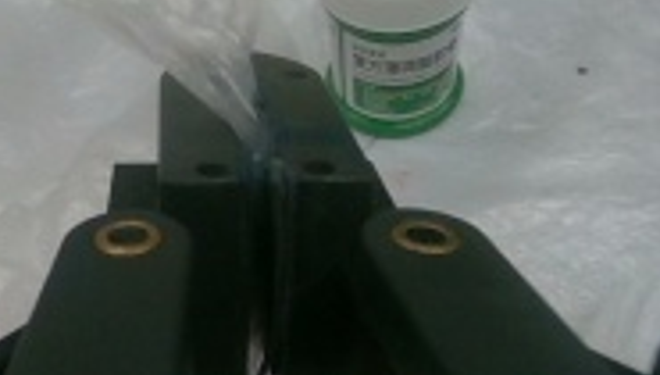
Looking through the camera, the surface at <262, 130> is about 9.9 centimetres away.
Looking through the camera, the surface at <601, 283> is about 19.8 centimetres away.
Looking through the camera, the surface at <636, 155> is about 21.8 centimetres away.
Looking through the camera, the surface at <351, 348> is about 8.7 centimetres away.
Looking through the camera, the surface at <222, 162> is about 8.9 centimetres away.
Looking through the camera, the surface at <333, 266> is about 8.6 centimetres away.
